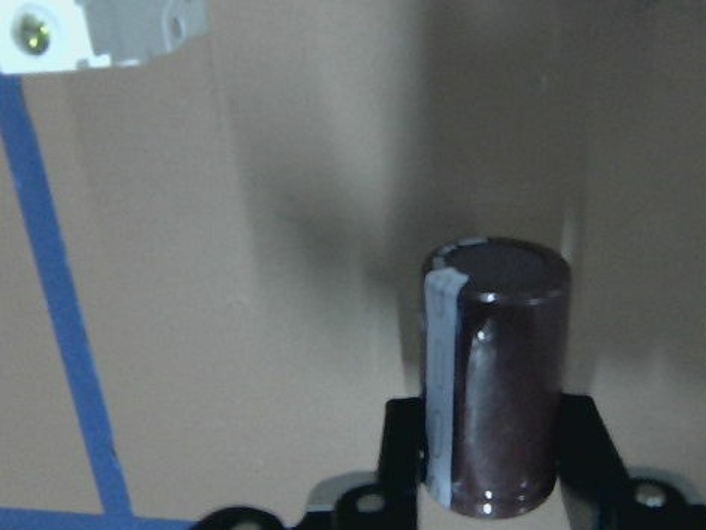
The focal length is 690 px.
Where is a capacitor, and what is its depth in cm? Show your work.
Pixel: (494, 291)
Opposite edges: (493, 517), (497, 238)
Size in the image = √((497 - 493)² + (517 - 238)²) = 279 px
Physical size ≈ 5.6 cm
Depth = focal length · physical size / size in the image = 690 · 5.6 / 279 = 13.8 cm
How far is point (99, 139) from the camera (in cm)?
16.5
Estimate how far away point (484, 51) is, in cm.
14.6
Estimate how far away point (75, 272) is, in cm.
17.8
